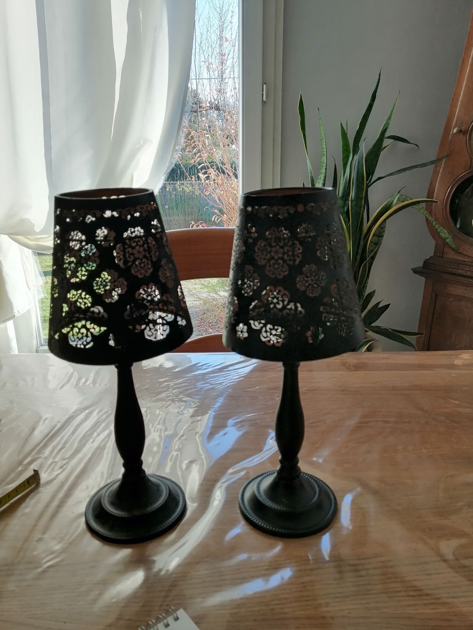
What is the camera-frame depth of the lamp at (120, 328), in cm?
45.1
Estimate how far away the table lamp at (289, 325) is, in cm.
45.5
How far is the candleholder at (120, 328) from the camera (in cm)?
45.1
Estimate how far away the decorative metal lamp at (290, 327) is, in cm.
45.5
